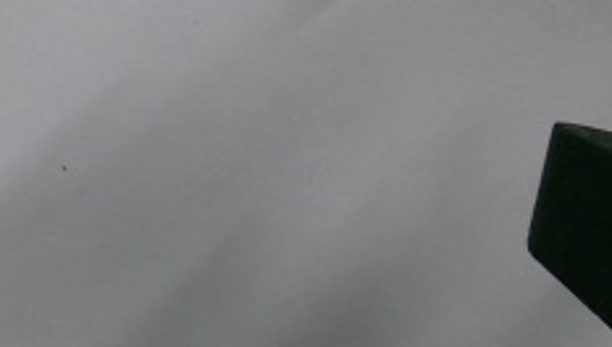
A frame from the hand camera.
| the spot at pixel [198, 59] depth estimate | 15.3 centimeters. |
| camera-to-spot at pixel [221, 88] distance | 15.1 centimeters. |
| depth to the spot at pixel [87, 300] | 13.3 centimeters. |
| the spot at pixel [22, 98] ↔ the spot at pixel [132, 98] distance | 3.2 centimeters. |
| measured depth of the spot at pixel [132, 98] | 14.9 centimeters. |
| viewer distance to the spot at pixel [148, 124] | 14.7 centimeters. |
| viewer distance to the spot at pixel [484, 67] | 15.5 centimeters. |
